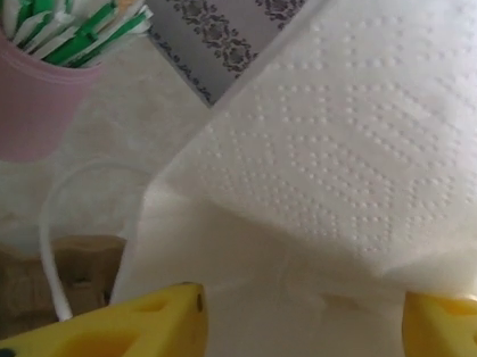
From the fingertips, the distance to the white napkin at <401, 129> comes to five centimetres.
